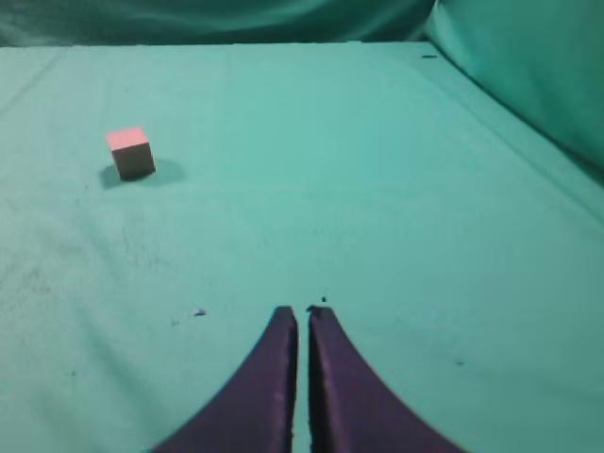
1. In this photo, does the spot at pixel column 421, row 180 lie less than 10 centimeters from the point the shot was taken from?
No.
